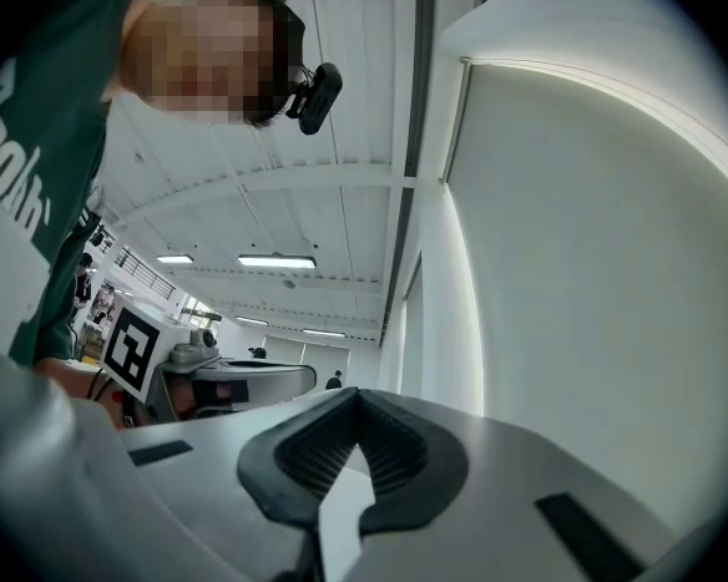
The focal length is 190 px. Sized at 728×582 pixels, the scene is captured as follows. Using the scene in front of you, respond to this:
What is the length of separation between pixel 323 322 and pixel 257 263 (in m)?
2.649

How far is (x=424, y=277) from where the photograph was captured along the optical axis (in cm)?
100.2

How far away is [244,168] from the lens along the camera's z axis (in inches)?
59.24

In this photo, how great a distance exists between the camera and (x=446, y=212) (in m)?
1.012

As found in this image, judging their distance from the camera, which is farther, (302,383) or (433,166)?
(433,166)

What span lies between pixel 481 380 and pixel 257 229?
2.732m

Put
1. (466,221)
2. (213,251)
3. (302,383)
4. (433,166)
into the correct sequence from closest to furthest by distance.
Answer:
(302,383) → (466,221) → (433,166) → (213,251)

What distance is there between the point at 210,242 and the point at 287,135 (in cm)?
234.9

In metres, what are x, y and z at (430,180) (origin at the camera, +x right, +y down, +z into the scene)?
(0.482, -0.798, 1.198)

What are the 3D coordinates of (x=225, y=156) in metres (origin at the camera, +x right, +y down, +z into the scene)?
(-1.348, -1.325, 1.338)

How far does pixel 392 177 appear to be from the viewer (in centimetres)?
134.9

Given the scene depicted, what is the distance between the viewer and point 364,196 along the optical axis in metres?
1.750

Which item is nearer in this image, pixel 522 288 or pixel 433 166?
pixel 522 288

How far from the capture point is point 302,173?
1468 millimetres

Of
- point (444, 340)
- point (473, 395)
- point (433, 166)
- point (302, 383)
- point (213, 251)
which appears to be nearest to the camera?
point (302, 383)

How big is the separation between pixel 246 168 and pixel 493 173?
2079 millimetres

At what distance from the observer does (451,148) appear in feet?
3.105

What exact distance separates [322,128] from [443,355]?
1.738m

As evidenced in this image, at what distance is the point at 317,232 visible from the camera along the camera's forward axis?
2.254 m

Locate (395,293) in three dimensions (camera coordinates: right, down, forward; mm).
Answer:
(507, 41, 2960)

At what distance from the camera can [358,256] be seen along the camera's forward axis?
256.7 cm

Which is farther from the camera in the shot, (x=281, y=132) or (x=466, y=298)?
(x=281, y=132)

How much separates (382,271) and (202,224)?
110.91 inches
